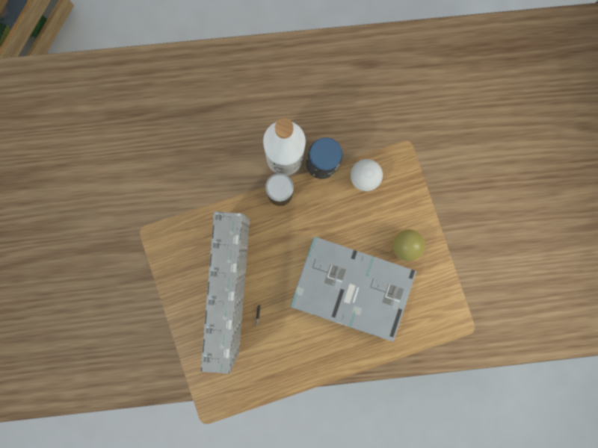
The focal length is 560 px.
<question>Measure how far the point at (241, 207) and the box at pixel (225, 292) are from each other. [centimetres] Roughly is fine.</question>
<answer>25 cm</answer>
<question>Which is nearest the camera out of the book at pixel (353, 289) and the box at pixel (225, 292)?</question>
<answer>the box</answer>
<question>How far away from the viewer does the jar at pixel (324, 157) sit? [centimetres] Roughly is fine.</question>
<answer>106 cm</answer>
<question>Between the book at pixel (353, 289) and the point at (182, 326), how far is it? [centimetres] Roughly is fine.</question>
<answer>37 cm</answer>
<question>At what distance from the camera does the ball at pixel (366, 175) appear? [centimetres] Roughly is fine.</question>
<answer>113 cm</answer>
<question>camera to the point at (182, 326) distance pls
[centimetres] Roughly is fine.</question>
<answer>117 cm</answer>
<question>How far is it from the ball at pixel (366, 175) over to the point at (167, 97)? [centimetres] Roughly is fine.</question>
<answer>46 cm</answer>
